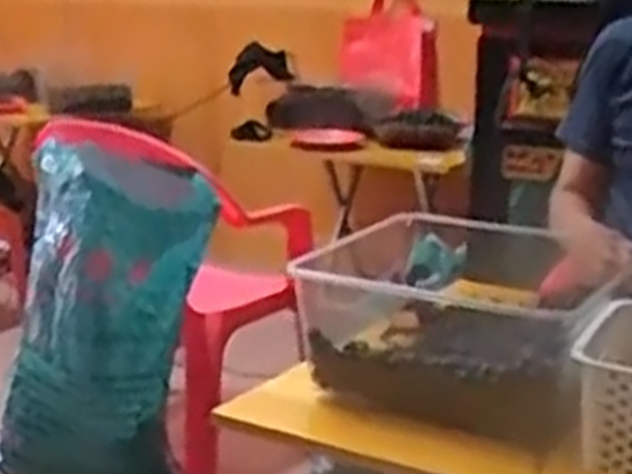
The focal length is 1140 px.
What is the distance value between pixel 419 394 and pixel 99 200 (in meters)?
0.732

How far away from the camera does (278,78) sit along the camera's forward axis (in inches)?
115.26

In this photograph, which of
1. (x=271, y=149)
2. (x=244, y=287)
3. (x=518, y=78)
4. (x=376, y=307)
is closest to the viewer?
(x=376, y=307)

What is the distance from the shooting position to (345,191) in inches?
111.11

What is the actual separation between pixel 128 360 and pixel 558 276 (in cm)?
65.5

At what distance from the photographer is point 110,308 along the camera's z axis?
1690mm

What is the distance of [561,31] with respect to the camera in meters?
1.995

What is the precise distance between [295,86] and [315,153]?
272mm

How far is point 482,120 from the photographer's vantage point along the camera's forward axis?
7.122 feet

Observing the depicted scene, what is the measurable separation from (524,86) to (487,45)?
10.7 centimetres

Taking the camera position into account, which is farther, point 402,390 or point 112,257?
point 112,257

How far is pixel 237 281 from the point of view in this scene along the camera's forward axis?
2.534 meters

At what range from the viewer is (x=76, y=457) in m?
1.788

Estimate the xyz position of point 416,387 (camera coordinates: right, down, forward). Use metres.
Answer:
(0.099, 0.149, 1.124)

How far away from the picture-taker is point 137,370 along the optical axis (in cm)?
172.5

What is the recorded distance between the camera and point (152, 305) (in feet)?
5.606

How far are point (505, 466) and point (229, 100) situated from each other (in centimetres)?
193.0

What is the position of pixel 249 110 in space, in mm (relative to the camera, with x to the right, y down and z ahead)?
(-171, -322, 2917)

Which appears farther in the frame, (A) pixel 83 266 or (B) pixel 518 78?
(B) pixel 518 78

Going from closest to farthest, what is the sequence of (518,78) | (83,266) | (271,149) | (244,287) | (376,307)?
(376,307)
(83,266)
(518,78)
(244,287)
(271,149)

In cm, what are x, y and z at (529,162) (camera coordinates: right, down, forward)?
(39.2, -13.7, 210.4)

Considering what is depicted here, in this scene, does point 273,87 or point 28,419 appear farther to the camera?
point 273,87

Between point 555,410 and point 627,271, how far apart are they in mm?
318
